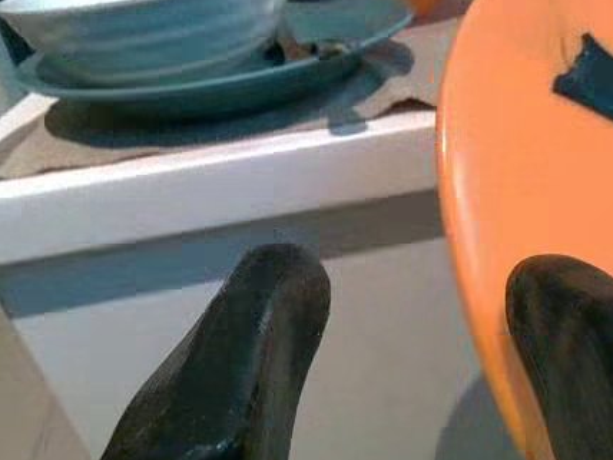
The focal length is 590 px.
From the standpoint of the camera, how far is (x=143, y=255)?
32.1 centimetres

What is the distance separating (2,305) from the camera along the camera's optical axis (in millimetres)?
337

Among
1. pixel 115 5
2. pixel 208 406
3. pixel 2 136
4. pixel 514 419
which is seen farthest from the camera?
pixel 2 136

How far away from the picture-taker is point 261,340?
73mm

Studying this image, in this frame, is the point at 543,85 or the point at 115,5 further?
the point at 115,5

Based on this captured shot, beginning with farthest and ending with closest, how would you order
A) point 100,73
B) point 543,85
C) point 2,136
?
point 2,136
point 100,73
point 543,85

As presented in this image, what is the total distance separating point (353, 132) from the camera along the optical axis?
0.28m

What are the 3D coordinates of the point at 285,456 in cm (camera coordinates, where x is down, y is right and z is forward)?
(3.3, -0.3, 8.7)

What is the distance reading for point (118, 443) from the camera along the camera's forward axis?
6.6cm

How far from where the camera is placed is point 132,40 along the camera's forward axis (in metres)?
0.28

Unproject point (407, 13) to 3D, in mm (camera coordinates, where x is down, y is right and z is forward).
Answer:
(-129, 60, 342)

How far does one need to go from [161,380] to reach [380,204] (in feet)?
0.81

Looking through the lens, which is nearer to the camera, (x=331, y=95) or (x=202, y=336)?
(x=202, y=336)

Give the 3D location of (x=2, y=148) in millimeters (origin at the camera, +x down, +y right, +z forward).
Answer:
(-43, -158, 323)

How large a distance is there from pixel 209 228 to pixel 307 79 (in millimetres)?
88

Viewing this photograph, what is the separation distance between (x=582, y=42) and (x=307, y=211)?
0.556 feet

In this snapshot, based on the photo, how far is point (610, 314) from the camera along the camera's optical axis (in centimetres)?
7.0

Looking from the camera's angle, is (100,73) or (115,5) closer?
(115,5)

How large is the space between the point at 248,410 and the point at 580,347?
0.04 metres

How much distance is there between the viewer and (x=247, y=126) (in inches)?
11.93

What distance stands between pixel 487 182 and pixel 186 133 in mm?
215

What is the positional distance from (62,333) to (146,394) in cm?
30.5

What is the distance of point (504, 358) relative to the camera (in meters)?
0.10
